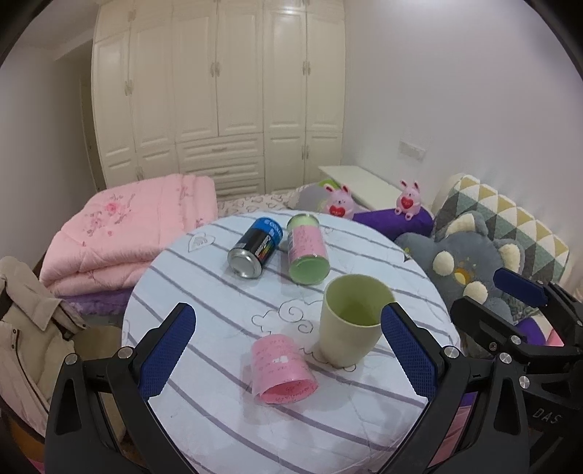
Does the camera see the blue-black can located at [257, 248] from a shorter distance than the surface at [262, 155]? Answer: Yes.
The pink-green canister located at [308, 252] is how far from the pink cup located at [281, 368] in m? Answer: 0.2 m.
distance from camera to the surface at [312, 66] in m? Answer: 1.5 m.
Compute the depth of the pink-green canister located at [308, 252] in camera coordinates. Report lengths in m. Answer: 0.3 m.
